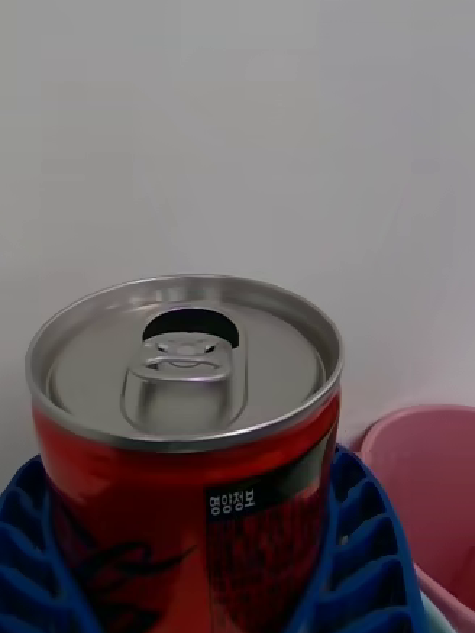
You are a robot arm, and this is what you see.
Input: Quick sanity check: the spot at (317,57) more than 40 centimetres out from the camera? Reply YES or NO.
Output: NO
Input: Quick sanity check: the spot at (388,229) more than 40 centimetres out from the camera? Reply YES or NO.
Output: NO
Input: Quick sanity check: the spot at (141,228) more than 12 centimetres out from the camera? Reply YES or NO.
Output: YES
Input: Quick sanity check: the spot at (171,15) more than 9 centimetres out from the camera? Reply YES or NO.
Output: YES
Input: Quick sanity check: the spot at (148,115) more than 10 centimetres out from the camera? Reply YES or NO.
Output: YES
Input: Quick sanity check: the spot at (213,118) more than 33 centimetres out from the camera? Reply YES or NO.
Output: NO
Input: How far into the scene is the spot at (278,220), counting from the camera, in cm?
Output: 23.6 centimetres
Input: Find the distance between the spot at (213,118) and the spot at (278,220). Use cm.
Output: 5.2 centimetres
